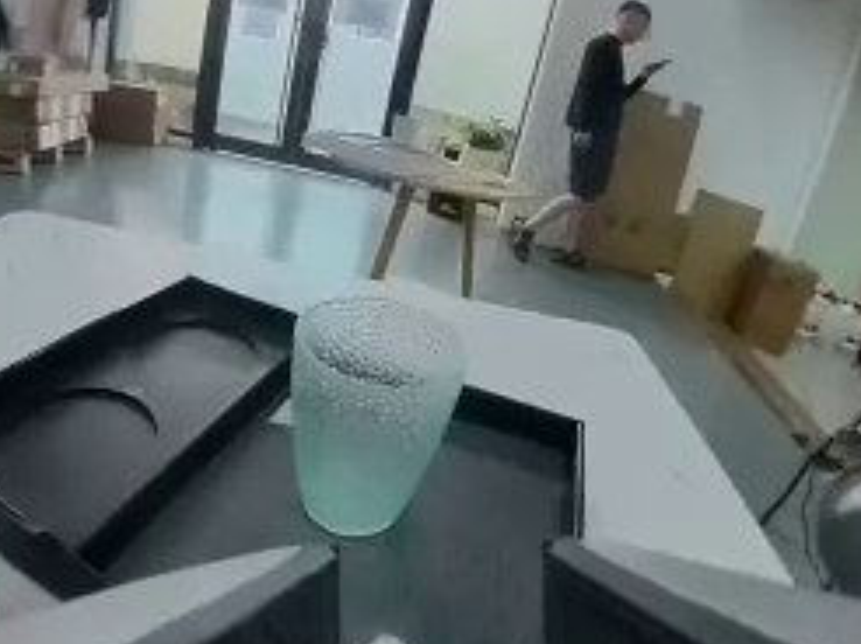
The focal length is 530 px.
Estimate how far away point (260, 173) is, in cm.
363.8
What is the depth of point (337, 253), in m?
2.628
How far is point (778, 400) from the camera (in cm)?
264.6
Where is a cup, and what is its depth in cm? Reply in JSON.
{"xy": [376, 362], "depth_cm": 22.4}
